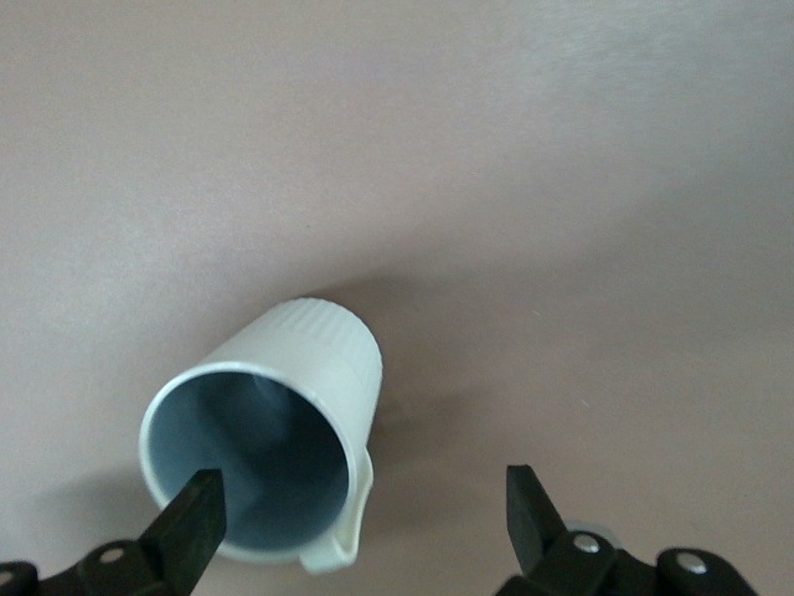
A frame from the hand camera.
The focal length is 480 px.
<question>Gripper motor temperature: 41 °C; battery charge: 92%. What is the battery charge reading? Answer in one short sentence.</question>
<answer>The battery charge is 92%.</answer>
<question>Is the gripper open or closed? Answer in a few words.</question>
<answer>It is open.</answer>
<question>How far do the fingertips need to slide left or right to match up with the cup seen at (272, 428)? Measure in centimeters. No need to be exact.</question>
<answer>left: 5 centimetres</answer>
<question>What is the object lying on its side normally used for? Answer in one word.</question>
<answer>Drinking</answer>
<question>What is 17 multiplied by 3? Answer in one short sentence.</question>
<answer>17 multiplied by 3 is 51.</answer>
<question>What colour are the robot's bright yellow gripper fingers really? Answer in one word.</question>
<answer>Black</answer>
<question>Is the cup seen at (272, 428) still farther away than 3.3 centimetres along the line the tool tip is pointing? (Y/N)</question>
<answer>Y</answer>
